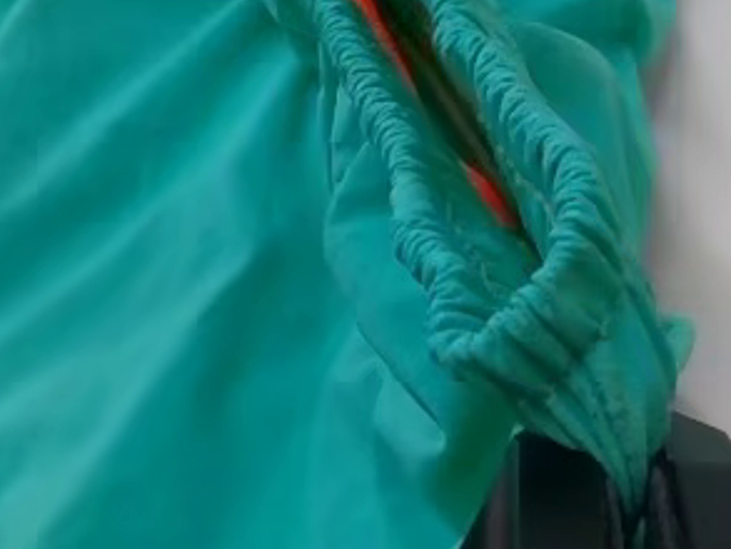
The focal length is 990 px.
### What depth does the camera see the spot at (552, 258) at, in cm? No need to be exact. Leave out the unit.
8

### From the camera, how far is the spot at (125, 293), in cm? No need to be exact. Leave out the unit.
21

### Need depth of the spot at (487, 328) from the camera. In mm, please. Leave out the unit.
78

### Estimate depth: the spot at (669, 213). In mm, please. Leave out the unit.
214

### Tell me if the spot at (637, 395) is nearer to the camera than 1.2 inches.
no

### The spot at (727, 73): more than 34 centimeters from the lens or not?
no

